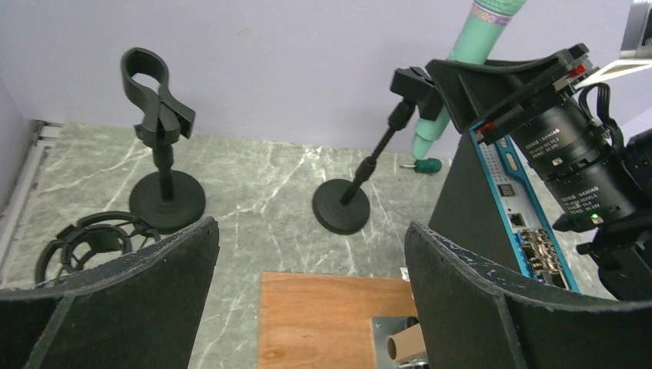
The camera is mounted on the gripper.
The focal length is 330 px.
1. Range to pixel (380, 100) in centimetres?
From the viewpoint of this photo, pixel (380, 100) is 61.1 centimeters away.
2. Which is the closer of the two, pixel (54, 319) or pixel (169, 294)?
Of the two, pixel (54, 319) and pixel (169, 294), the one nearest the camera is pixel (54, 319).
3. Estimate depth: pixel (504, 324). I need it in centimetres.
Along the camera's viewing axis, pixel (504, 324) is 6.6 centimeters out.
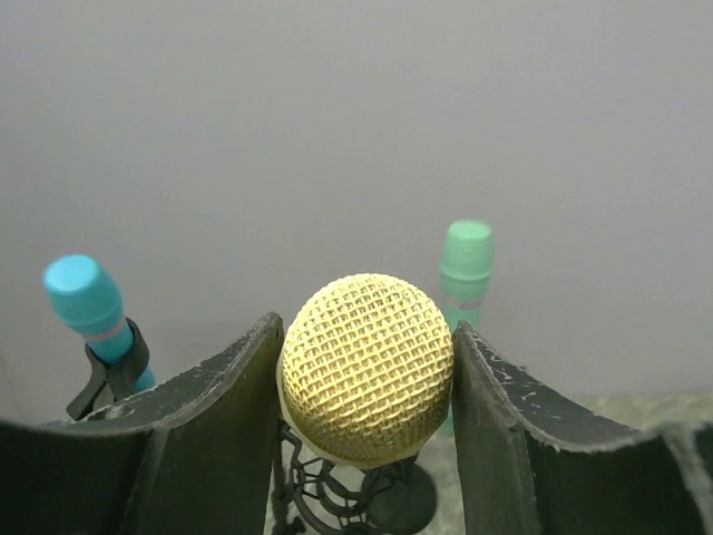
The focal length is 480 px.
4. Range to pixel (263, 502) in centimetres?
From the viewpoint of this photo, pixel (263, 502) is 10.8 centimeters away.
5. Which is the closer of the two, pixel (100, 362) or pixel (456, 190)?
Of the two, pixel (100, 362) and pixel (456, 190), the one nearest the camera is pixel (100, 362).
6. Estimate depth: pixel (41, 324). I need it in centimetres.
Along the camera's viewing axis, pixel (41, 324) is 63.3 centimeters out.
